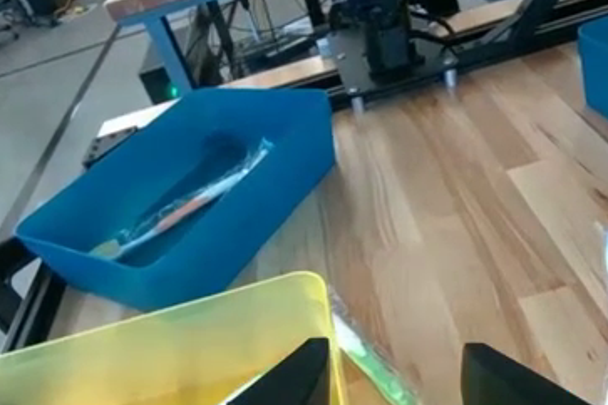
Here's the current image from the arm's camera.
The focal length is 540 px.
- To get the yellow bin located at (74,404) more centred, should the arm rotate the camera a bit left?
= yes
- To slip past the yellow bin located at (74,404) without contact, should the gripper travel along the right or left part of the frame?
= right
